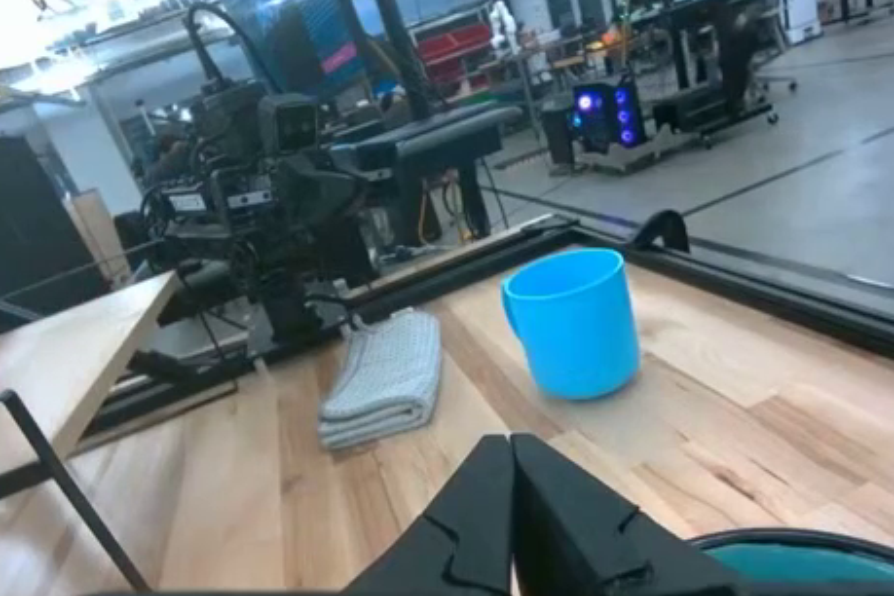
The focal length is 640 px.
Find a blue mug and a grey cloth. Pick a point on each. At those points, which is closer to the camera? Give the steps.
Blue mug: at (565, 295), depth: about 41.9 cm
Grey cloth: at (384, 396), depth: about 50.9 cm
Comparison: 41.9 < 50.9
Closer: blue mug
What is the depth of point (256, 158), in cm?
58.9
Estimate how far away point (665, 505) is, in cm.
34.9
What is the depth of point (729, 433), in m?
0.386
